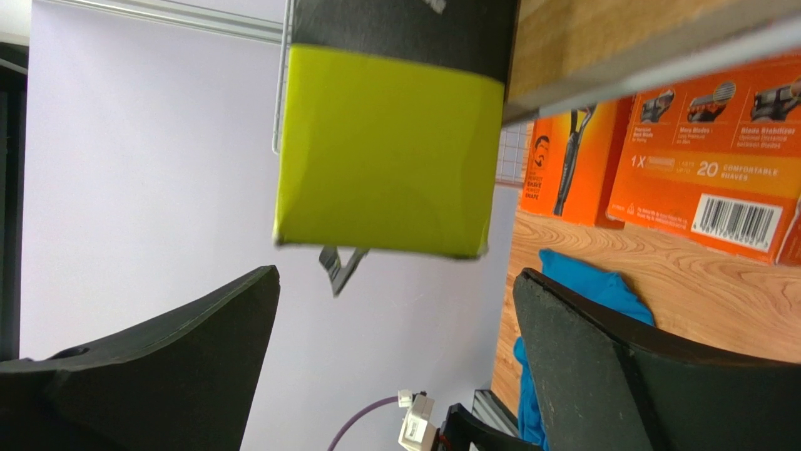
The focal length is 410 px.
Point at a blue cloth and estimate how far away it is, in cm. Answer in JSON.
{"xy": [599, 285], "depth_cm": 59.6}
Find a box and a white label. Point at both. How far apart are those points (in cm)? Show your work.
Box: at (577, 138), depth ≈ 29.0 cm
White label: at (738, 221), depth ≈ 17.4 cm
Gap in the image plane ≈ 6.3 cm
Depth gap = 29.0 − 17.4 = 11.6 cm
Total distance = √(gap in the image plane² + depth gap²) = √(6.3² + 11.6²) = 13.2 cm
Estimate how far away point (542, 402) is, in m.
0.118
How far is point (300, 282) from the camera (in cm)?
84.2
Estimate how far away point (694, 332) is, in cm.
46.6
